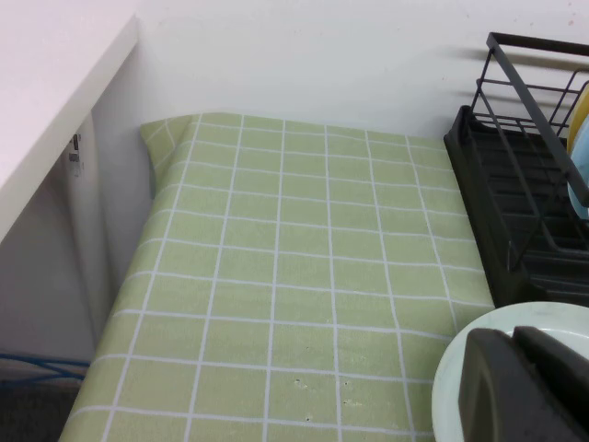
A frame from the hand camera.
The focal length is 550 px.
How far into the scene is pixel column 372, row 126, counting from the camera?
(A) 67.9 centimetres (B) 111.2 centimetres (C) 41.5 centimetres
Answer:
A
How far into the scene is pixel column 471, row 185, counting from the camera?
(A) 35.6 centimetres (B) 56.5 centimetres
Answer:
B
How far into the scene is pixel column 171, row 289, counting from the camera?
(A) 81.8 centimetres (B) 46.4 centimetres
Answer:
B
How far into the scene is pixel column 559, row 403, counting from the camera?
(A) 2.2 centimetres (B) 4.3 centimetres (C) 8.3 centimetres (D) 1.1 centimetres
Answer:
C
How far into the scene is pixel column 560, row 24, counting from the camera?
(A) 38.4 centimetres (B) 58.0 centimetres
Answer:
B
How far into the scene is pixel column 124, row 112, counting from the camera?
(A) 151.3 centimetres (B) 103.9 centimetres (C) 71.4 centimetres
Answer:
C
